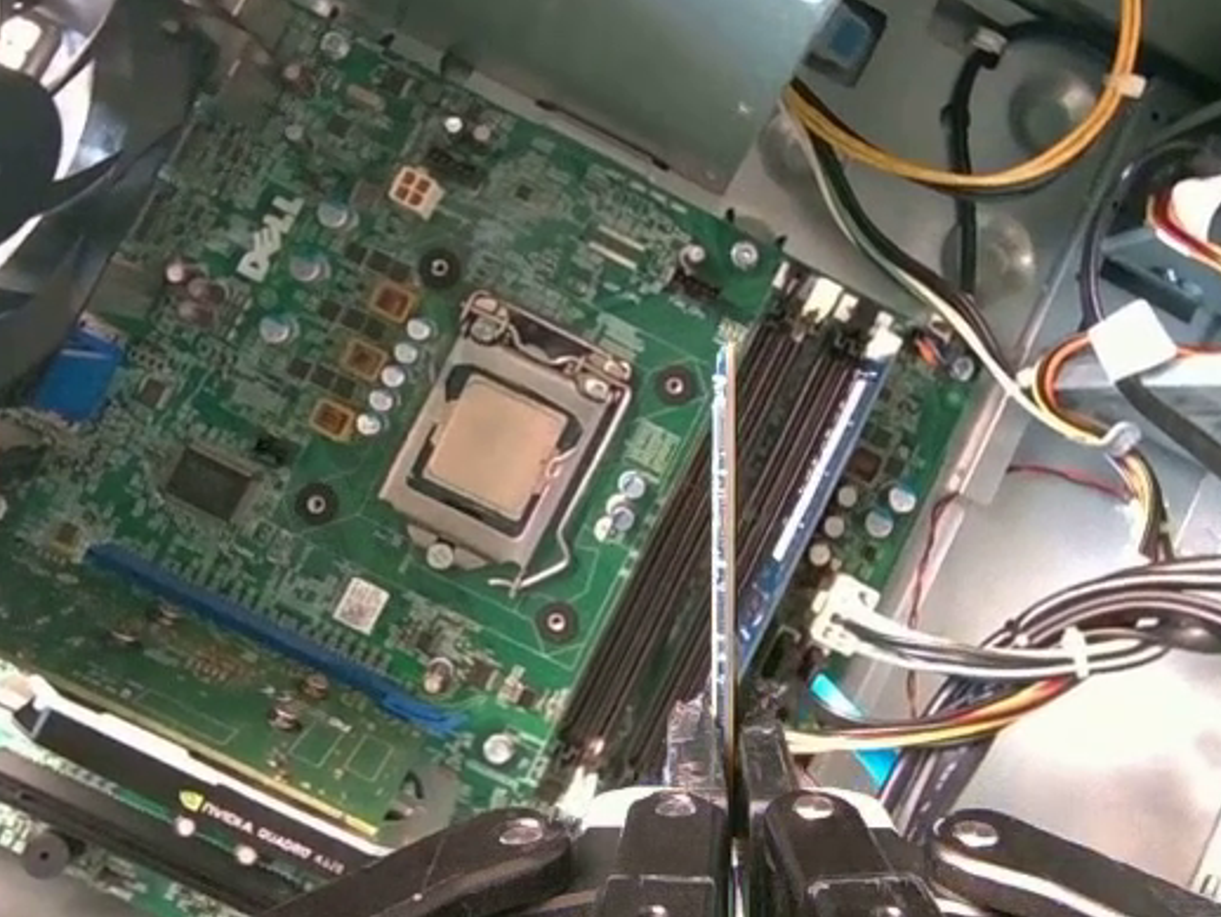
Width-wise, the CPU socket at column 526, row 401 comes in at 5 cm.
